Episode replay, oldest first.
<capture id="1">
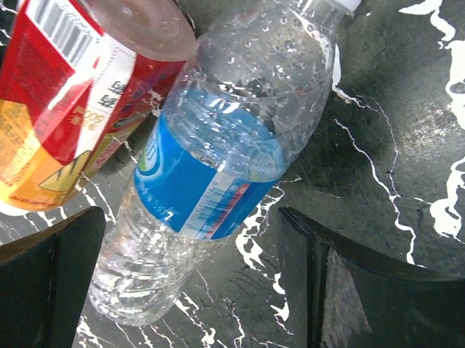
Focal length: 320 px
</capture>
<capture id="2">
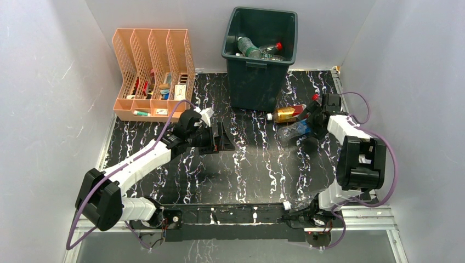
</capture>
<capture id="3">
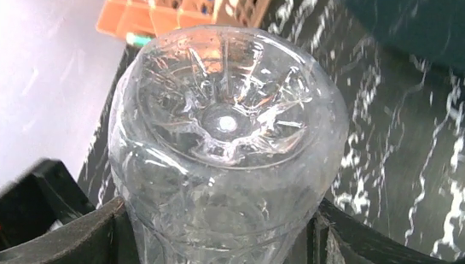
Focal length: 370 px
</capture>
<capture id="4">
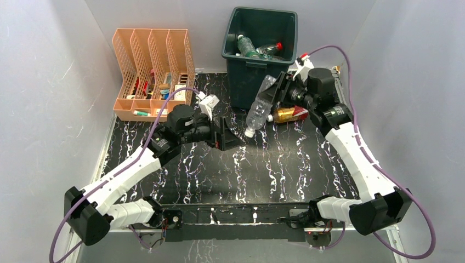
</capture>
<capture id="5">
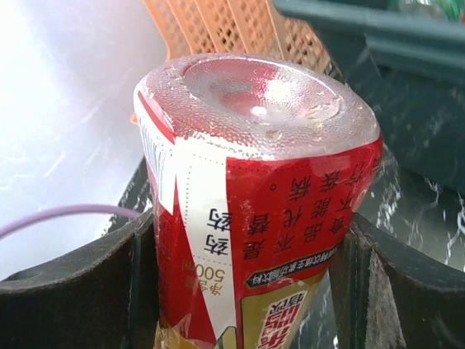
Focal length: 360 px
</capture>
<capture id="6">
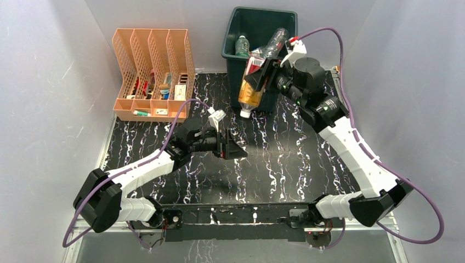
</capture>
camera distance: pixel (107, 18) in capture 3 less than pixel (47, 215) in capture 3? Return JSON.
{"value": false}
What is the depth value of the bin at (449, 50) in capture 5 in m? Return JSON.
{"value_m": 0.185}
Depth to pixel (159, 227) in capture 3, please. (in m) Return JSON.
{"value_m": 0.105}
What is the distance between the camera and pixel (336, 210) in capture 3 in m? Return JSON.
{"value_m": 0.106}
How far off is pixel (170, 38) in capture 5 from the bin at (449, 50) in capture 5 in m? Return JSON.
{"value_m": 0.670}
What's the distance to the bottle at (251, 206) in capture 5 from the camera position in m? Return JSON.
{"value_m": 0.085}
